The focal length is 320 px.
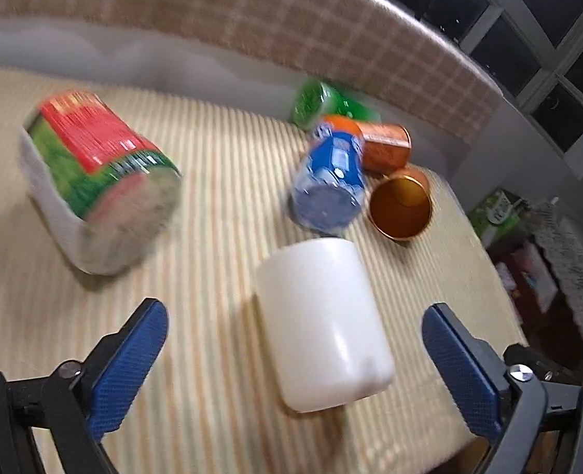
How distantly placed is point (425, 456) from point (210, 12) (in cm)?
47.9

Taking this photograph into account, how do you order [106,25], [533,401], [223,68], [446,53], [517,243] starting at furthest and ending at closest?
[517,243]
[446,53]
[223,68]
[106,25]
[533,401]

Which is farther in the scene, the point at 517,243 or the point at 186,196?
the point at 517,243

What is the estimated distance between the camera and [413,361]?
0.866 ft

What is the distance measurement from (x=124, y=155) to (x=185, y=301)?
0.347 feet

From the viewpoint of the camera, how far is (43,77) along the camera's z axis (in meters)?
0.24

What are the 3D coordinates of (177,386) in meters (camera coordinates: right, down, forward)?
(-0.068, 0.091, 0.168)

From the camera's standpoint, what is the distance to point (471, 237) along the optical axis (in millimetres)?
456

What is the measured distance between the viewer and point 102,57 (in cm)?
28.1

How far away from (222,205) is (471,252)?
1.229 feet

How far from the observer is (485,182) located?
703 millimetres

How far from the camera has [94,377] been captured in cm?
6.5

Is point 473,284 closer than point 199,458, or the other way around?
point 199,458

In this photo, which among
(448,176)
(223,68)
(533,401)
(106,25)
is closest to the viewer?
(533,401)

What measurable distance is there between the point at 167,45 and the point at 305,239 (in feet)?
0.88

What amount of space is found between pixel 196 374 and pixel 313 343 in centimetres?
7.7

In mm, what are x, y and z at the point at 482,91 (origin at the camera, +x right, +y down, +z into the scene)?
(331, -245, 438)

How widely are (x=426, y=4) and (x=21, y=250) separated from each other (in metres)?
1.45

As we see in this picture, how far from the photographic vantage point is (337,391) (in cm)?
15.0

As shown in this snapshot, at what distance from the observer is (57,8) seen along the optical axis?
0.673ft

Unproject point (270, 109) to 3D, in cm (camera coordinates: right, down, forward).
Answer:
(-2.9, -17.2, 40.8)

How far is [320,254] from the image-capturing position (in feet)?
0.61

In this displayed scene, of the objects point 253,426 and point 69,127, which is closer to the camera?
point 69,127
